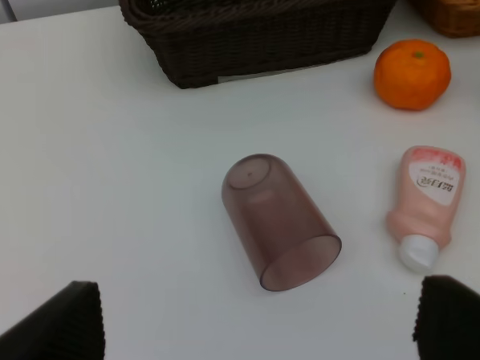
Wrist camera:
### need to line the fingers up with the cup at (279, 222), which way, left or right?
right

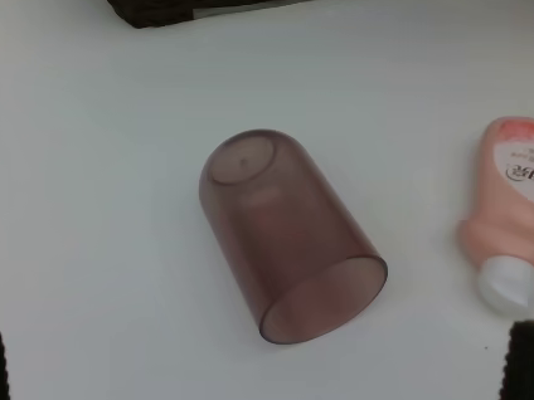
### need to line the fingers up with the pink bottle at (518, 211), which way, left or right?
right

